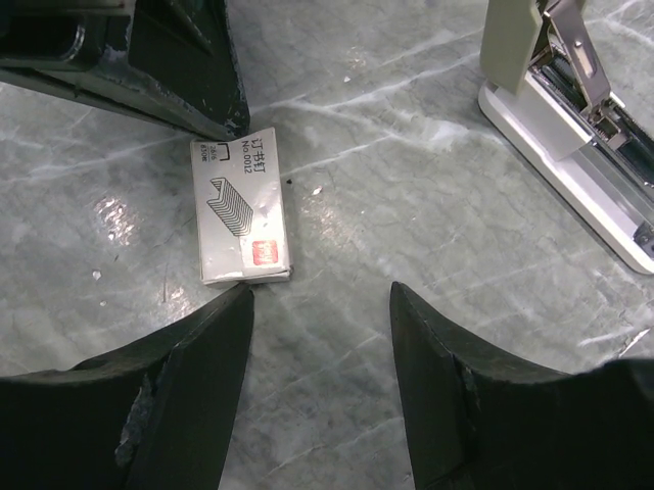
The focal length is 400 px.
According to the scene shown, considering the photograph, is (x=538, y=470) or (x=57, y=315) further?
(x=57, y=315)

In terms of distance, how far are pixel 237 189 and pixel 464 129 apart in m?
0.10

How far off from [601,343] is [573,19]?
0.391 feet

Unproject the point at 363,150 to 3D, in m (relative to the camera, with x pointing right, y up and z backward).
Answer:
(0.012, 0.038, -0.164)

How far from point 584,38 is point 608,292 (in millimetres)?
97

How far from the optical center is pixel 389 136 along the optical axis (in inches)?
6.51

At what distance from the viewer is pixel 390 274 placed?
158 millimetres

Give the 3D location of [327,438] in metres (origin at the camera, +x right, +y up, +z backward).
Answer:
(-0.003, -0.072, -0.148)

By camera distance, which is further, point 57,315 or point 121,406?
point 57,315

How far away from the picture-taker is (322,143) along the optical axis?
0.16 metres

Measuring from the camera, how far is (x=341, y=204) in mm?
160

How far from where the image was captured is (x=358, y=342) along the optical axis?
0.502 feet

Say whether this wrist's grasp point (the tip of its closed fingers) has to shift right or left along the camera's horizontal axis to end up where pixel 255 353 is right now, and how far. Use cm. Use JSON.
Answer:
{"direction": "left", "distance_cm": 2.4}

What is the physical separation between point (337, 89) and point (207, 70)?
0.06 meters

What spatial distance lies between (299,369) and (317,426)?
22mm

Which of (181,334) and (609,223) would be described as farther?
(609,223)

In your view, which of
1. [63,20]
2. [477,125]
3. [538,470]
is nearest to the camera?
[538,470]

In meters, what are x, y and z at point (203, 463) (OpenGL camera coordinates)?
(-0.032, -0.054, -0.097)

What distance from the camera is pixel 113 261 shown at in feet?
0.50

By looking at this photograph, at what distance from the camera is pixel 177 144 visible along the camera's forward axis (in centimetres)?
16.0

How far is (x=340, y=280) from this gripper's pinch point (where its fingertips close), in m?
0.01

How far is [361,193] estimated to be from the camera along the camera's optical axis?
0.16 m

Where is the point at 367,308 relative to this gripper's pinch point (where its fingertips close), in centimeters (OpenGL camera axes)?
(1.8, -0.7, -0.6)

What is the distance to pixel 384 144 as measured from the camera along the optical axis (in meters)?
0.17

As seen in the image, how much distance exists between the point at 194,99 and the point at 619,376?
0.11m

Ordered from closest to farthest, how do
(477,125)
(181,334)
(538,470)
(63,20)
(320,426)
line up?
1. (538,470)
2. (63,20)
3. (181,334)
4. (320,426)
5. (477,125)

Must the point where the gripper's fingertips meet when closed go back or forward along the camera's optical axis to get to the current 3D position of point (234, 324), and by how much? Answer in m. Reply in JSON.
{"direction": "back", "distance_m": 0.026}
